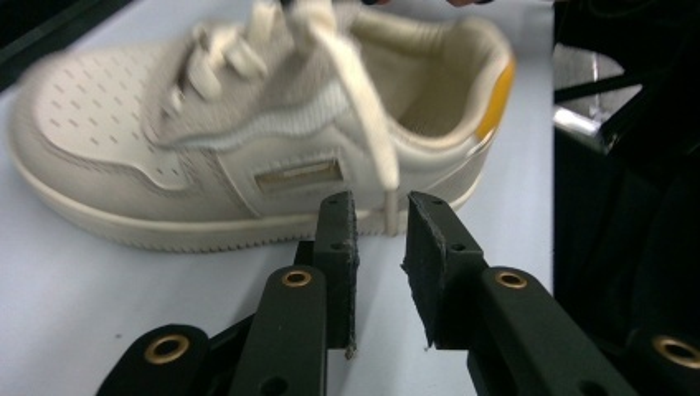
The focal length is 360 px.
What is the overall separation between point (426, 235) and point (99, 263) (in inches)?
4.37

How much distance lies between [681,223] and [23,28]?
40.1 centimetres

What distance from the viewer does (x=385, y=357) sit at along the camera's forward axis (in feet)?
0.410

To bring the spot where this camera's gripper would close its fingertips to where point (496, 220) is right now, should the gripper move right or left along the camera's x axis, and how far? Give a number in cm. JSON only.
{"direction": "right", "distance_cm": 5.8}

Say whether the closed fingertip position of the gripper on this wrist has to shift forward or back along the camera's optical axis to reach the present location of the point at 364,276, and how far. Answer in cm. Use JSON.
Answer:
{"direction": "forward", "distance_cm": 2.5}

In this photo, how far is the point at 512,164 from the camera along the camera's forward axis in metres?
0.186

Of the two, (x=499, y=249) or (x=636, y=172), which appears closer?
(x=499, y=249)

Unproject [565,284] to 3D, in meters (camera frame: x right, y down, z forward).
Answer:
(0.153, 0.061, 0.253)

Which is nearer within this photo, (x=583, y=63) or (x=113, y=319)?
(x=113, y=319)

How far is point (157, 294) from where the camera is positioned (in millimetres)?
120

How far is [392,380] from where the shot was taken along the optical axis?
0.121 metres

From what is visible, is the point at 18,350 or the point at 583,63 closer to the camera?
the point at 18,350

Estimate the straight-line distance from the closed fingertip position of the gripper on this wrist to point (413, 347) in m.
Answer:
0.050

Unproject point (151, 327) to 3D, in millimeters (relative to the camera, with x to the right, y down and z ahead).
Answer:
(-64, 42, 115)

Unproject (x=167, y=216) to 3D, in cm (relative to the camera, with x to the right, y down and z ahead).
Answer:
(-6.1, 0.6, 11.9)

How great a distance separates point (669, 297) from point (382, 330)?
211 mm

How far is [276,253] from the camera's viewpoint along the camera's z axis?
5.06 inches

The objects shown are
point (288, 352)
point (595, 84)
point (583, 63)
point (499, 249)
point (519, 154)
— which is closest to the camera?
point (288, 352)

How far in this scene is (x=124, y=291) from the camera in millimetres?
119

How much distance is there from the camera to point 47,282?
4.55 inches

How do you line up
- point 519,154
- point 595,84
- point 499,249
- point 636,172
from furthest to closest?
point 595,84
point 636,172
point 519,154
point 499,249

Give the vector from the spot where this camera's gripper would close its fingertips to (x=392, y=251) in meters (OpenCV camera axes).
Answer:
(0.007, 0.014, 0.033)

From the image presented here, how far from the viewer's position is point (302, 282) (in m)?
0.068

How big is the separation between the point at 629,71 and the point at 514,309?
144.5 cm

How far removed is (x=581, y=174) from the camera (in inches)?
11.67

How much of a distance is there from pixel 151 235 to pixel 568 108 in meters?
1.491

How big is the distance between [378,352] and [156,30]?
0.189 m
